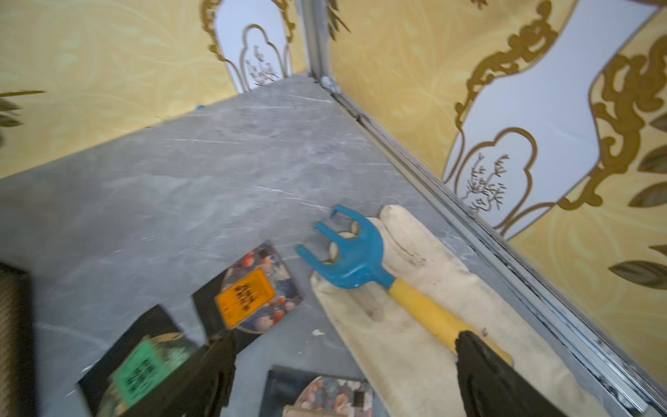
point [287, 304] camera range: 9.2 in
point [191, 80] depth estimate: 16.6 in
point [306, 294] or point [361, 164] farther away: point [361, 164]
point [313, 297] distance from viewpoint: 9.4 in
